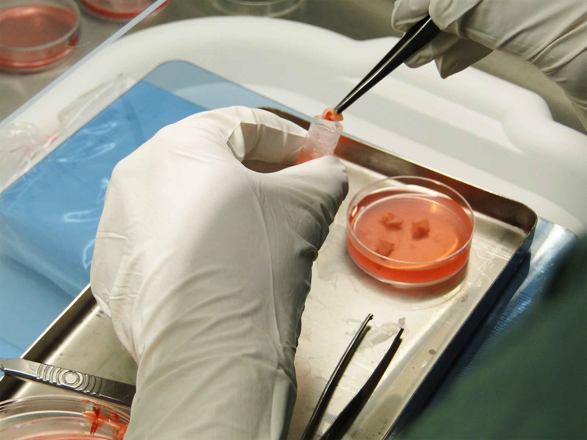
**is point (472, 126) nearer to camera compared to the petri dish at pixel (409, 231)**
no

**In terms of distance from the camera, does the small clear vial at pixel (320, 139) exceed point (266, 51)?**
no

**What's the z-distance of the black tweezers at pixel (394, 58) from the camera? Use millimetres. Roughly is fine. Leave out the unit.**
268

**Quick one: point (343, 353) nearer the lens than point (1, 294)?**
yes

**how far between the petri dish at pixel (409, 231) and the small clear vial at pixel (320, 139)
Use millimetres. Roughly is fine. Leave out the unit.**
55

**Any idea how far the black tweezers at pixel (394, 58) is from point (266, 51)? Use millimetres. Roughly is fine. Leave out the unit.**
131

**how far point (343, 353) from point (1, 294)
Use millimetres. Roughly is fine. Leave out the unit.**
154

